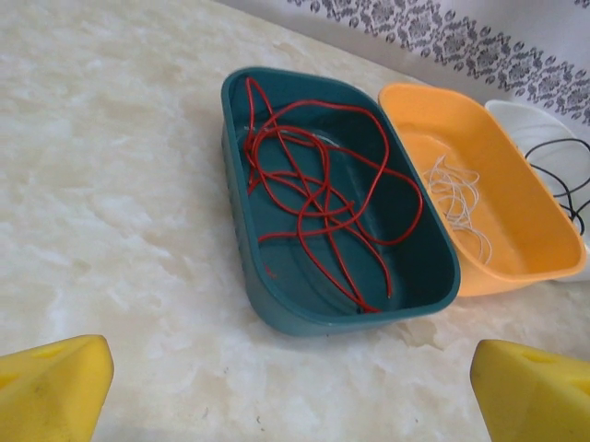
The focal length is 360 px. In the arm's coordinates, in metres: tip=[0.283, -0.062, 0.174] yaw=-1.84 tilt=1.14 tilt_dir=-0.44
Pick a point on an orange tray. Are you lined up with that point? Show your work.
Orange tray: pixel (537, 246)
Where the gripper would land, going straight down: (196, 436)
Gap right in the image ≈ 0.315 m
Gap up in the image ≈ 0.181 m
Image right, in the arm's axes = (cos(yaw), sin(yaw)) = (cos(-1.84), sin(-1.84)) = (-0.266, -0.964)
Image up, in the arm's axes = (-sin(yaw), cos(yaw)) = (0.964, -0.266)
Move = gap right × image right + gap up × image up = 0.315 × (-0.266, -0.964) + 0.181 × (0.964, -0.266) = (0.091, -0.352) m
Goal = tip + move = (0.283, -0.062) + (0.091, -0.352) = (0.374, -0.414) m
Distance to move = √(0.091² + (-0.352)²) = 0.364 m
Lined up (within 0.02 m)? 0.364 ≥ 0.02, so no
